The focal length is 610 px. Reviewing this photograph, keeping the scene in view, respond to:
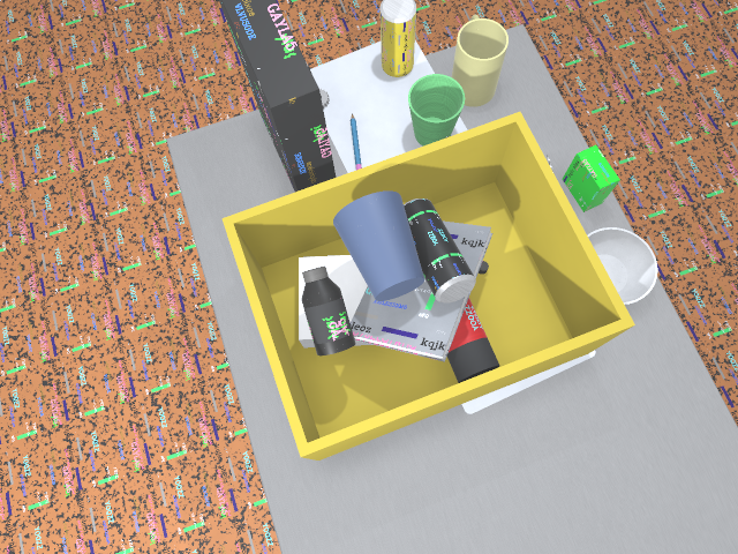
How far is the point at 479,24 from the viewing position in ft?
2.942

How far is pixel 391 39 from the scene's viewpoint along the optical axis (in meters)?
0.908

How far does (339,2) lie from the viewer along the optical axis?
1896 millimetres

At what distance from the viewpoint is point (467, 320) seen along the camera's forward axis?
802mm

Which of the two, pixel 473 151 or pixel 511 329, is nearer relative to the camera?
pixel 473 151

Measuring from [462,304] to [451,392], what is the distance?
12.7 cm

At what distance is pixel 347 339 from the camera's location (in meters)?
0.733

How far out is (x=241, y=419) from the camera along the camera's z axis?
151.0 centimetres

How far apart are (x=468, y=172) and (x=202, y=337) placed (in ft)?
3.184

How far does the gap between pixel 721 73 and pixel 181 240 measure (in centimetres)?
162.2

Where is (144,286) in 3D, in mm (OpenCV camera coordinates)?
(-602, 26, 1628)

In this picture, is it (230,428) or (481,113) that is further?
(230,428)

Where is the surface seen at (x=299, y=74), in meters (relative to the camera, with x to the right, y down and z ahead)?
(-0.075, -0.217, 0.650)

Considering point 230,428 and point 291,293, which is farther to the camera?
point 230,428

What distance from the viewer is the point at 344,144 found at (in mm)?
960

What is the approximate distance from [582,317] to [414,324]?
22.7 cm

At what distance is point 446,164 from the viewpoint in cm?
80.9
